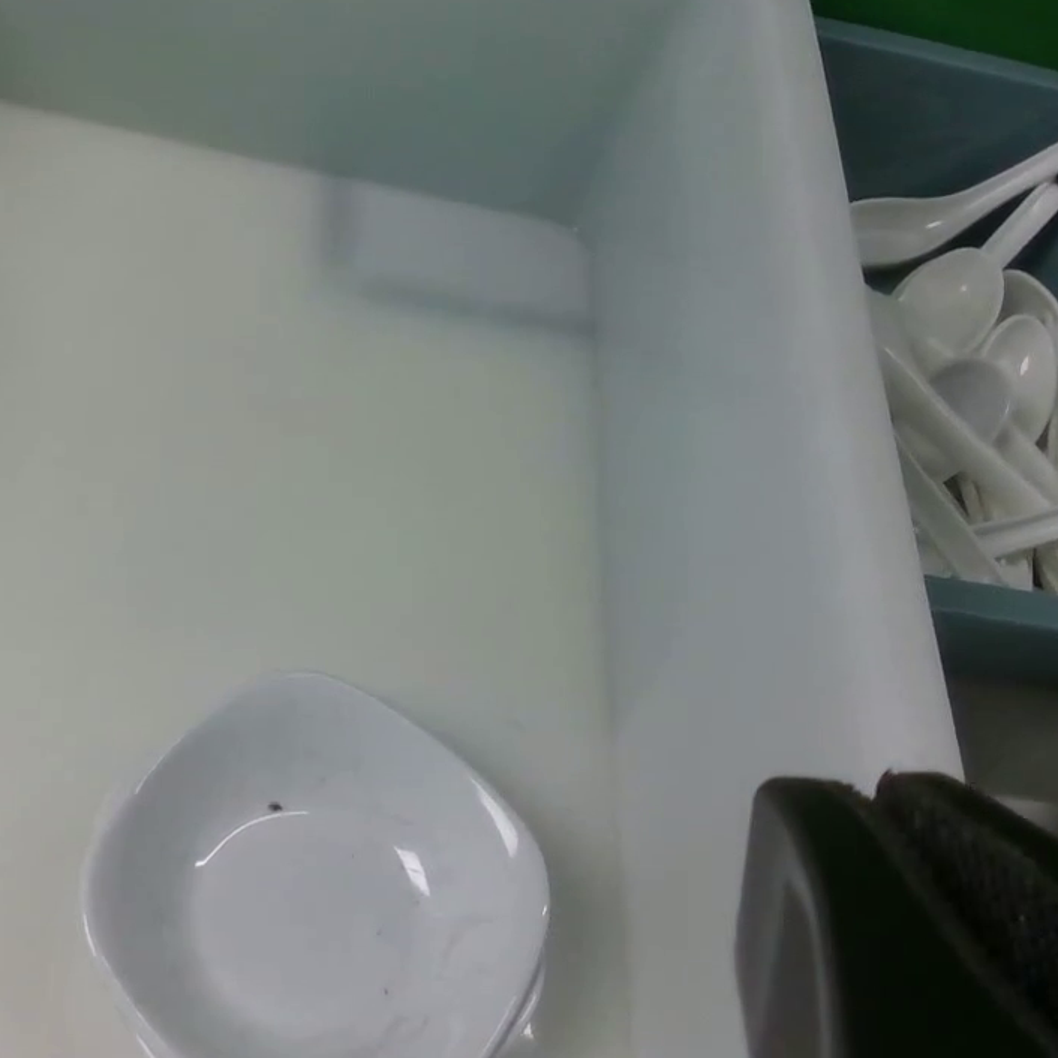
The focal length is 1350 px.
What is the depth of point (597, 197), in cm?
60.4
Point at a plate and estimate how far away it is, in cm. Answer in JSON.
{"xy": [318, 875], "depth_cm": 43.1}
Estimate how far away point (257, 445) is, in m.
0.518
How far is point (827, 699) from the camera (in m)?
0.359
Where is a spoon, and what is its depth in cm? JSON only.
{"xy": [904, 228], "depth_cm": 63.5}
